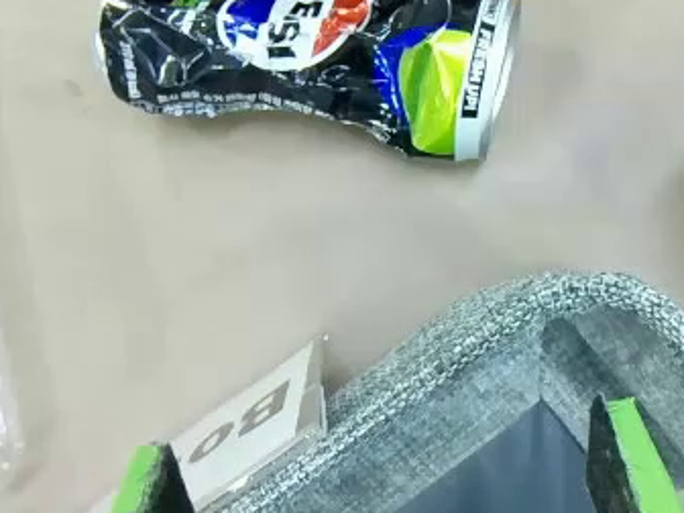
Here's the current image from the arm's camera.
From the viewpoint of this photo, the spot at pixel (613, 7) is 24.5 cm away.
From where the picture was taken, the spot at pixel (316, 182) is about 25.7 cm away.
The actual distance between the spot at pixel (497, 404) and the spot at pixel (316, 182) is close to 9.8 cm.
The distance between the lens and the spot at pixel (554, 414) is 23.5 cm.
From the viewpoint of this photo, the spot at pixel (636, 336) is 17.4 cm away.
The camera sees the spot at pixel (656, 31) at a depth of 24.1 cm.
